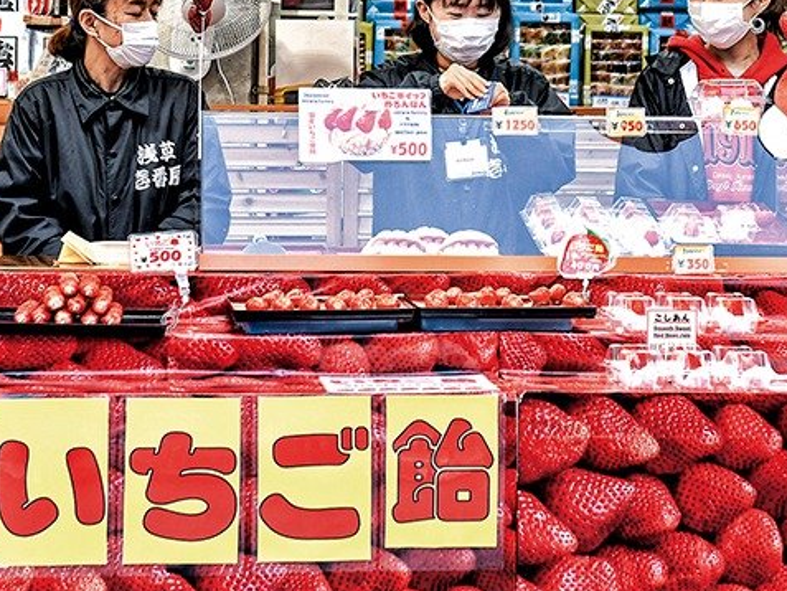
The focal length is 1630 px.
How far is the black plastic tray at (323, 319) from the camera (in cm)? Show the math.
Opposite edges: (234, 324), (416, 322)
True size ≈ 36.7 cm
Size in the image = √((416 − 234)² + (324 − 322)²) = 182 px
Depth = focal length × true size / size in the image = 1630 × 36.7 / 182 = 328.7 cm
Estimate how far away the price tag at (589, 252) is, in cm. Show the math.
Opposite edges: (557, 260), (615, 260)
True size ≈ 13.8 cm
Size in the image = 615 − 557 = 58 px
Depth = focal length × true size / size in the image = 1630 × 13.8 / 58 = 387.8 cm
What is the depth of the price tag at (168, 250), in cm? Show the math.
Opposite edges: (129, 256), (199, 251)
True size ≈ 16.0 cm
Size in the image = √((199 − 129)² + (256 − 251)²) = 70 px
Depth = focal length × true size / size in the image = 1630 × 16.0 / 70 = 372.6 cm
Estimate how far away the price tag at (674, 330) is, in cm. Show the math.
Opposite edges: (646, 330), (697, 330)
True size ≈ 10.0 cm
Size in the image = 697 − 646 = 51 px
Depth = focal length × true size / size in the image = 1630 × 10.0 / 51 = 319.6 cm
